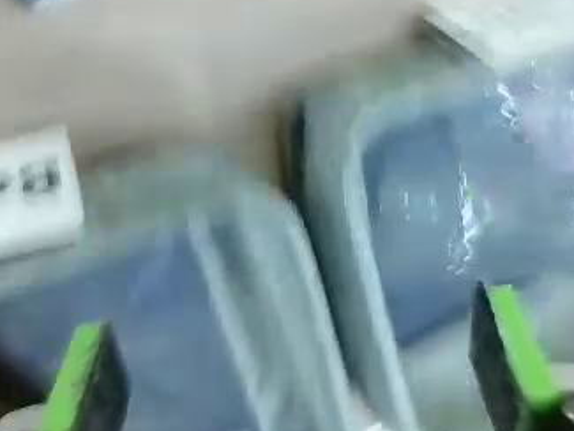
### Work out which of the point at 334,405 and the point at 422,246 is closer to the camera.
point at 334,405

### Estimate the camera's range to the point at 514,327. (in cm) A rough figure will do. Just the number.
12

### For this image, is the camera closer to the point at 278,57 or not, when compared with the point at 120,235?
No.

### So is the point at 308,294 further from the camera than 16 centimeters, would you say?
Yes.

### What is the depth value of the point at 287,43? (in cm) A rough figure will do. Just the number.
33

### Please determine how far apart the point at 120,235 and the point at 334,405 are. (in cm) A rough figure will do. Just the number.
15

